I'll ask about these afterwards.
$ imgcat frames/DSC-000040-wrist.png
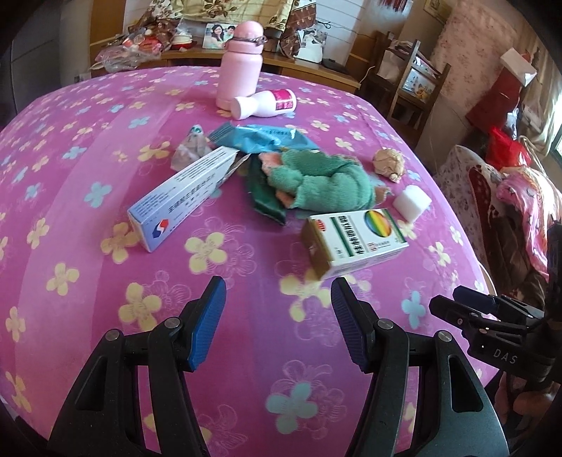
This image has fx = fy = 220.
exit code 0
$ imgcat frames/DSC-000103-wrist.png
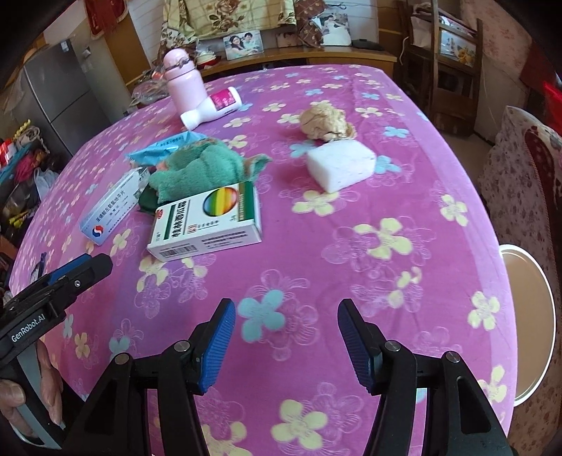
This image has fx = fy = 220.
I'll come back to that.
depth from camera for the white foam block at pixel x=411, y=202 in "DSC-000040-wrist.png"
~0.245 m

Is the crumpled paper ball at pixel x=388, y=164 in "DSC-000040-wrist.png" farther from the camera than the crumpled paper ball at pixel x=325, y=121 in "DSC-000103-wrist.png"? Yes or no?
yes

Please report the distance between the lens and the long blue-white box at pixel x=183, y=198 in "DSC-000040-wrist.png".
~0.155 m

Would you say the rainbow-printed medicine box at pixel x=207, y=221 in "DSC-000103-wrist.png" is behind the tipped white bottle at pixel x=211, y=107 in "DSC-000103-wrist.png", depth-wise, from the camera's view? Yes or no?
no

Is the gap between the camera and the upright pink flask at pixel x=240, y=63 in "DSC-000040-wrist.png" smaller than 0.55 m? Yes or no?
yes

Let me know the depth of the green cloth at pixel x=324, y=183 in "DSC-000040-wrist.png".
~0.199 m

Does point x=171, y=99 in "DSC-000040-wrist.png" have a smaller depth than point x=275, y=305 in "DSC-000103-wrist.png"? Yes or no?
no

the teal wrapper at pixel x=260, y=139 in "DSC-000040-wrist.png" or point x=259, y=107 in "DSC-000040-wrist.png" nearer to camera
the teal wrapper at pixel x=260, y=139 in "DSC-000040-wrist.png"

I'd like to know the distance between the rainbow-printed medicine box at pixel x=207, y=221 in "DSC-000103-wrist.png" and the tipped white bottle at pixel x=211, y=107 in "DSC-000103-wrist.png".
~0.271 m

